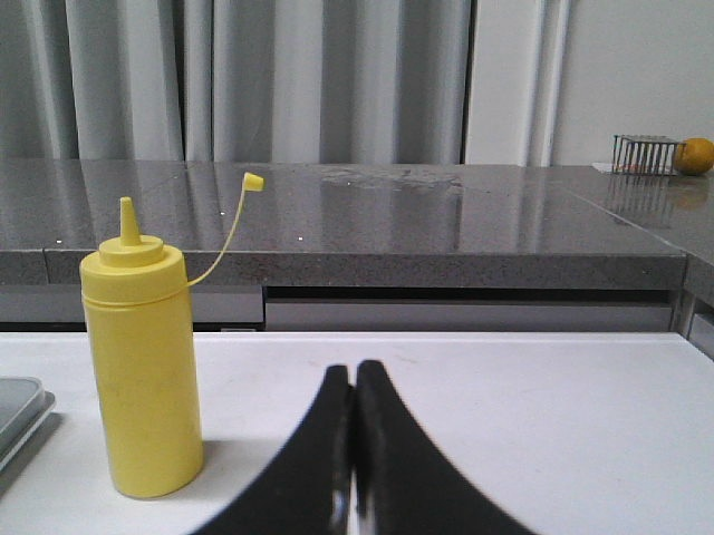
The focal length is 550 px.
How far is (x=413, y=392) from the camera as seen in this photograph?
0.499 m

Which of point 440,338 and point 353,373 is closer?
point 353,373

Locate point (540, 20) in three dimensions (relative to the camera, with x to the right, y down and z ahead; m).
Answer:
(0.359, -0.449, 1.063)

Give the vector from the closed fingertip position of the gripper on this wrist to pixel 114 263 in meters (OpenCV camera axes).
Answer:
(-0.145, -0.027, 0.211)

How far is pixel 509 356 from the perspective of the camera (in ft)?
1.852

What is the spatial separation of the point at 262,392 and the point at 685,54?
3.568 ft

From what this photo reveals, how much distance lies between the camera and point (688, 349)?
0.584 metres

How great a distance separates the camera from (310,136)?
3.849ft

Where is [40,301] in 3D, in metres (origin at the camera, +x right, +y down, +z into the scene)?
(-0.341, 0.051, 0.604)

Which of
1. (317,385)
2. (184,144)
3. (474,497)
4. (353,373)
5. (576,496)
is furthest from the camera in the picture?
(184,144)

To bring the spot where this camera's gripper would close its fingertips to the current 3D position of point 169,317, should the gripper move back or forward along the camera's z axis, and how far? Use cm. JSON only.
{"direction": "forward", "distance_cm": 22.3}

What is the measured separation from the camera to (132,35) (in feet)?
3.618

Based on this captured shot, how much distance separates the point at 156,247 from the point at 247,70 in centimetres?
89.4

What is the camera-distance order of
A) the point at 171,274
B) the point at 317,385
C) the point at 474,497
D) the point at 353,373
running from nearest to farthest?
1. the point at 474,497
2. the point at 171,274
3. the point at 353,373
4. the point at 317,385

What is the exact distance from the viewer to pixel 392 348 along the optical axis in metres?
0.579

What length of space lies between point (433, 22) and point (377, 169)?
32.1 cm

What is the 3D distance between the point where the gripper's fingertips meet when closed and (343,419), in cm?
2.9

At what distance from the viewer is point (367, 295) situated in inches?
24.58

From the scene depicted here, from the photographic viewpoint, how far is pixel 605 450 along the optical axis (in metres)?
0.425

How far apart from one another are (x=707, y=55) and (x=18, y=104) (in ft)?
4.651

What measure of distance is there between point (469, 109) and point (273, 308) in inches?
28.23

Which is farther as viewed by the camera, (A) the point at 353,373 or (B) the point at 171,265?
(A) the point at 353,373

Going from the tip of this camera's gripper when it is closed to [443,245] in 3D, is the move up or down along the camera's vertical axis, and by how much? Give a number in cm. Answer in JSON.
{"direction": "up", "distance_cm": 4.2}

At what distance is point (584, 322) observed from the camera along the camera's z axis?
62.1 centimetres

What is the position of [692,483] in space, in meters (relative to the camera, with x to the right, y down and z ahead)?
(0.239, 0.162, 0.391)

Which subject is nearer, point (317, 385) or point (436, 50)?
point (317, 385)

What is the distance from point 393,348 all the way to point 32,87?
3.357 ft
